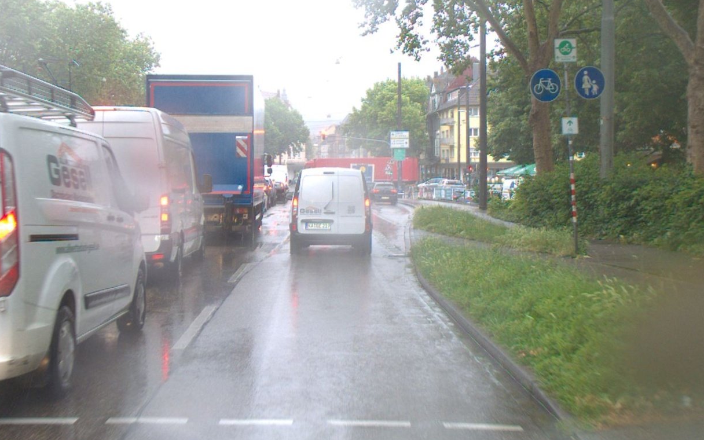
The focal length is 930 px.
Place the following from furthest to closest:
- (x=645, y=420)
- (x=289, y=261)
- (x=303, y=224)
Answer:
(x=289, y=261) → (x=303, y=224) → (x=645, y=420)

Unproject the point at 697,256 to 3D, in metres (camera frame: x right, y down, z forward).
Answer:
(5.85, 0.58, 15.93)

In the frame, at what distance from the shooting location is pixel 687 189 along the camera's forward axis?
17.6m

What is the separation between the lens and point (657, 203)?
1951cm

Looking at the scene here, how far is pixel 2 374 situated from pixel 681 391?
4352 millimetres

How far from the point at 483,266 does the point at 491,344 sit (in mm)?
3643

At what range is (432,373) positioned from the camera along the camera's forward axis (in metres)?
7.58

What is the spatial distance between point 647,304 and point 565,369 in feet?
6.71

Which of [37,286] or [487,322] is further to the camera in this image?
[487,322]

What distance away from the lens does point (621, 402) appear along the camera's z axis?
20.2ft

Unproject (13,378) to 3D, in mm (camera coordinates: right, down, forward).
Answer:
(-2147, 958, 5924)

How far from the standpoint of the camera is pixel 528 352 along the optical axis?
7.79 metres

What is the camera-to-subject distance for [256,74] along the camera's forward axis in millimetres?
22030

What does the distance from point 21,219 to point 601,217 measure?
1918 cm

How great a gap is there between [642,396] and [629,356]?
381 millimetres

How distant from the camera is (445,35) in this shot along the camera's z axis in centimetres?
3846

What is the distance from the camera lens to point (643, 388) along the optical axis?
6.33 metres

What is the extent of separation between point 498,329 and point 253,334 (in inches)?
535

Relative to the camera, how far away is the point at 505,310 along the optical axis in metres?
9.60

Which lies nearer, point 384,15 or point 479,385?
point 479,385

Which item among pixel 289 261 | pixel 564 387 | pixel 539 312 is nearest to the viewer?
pixel 564 387

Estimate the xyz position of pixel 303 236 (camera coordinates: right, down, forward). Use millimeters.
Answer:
(-1005, 317, 19130)

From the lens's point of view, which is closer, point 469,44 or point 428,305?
point 428,305
